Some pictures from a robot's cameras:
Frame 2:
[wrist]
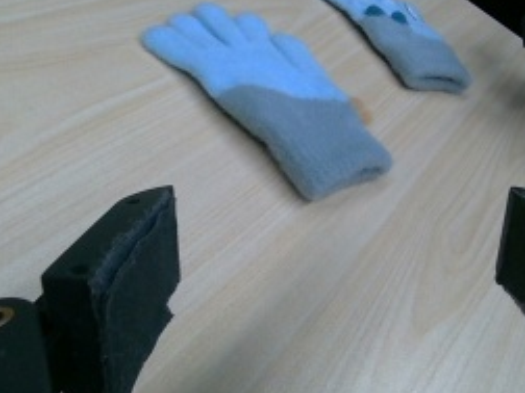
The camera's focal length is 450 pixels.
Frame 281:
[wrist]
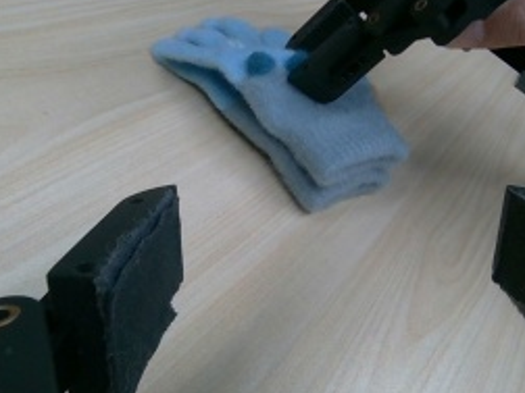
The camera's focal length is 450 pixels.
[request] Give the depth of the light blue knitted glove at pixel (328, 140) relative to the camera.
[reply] 197mm
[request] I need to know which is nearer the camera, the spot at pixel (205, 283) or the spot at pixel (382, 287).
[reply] the spot at pixel (205, 283)
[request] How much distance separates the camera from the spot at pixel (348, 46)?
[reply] 187mm
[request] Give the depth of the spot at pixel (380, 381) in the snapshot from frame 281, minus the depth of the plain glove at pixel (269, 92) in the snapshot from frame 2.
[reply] -47mm
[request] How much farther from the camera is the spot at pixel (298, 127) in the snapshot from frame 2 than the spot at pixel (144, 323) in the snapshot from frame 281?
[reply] 119mm
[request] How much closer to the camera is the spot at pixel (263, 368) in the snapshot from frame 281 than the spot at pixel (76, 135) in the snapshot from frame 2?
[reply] 28mm
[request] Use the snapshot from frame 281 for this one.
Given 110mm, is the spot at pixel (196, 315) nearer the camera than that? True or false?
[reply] false
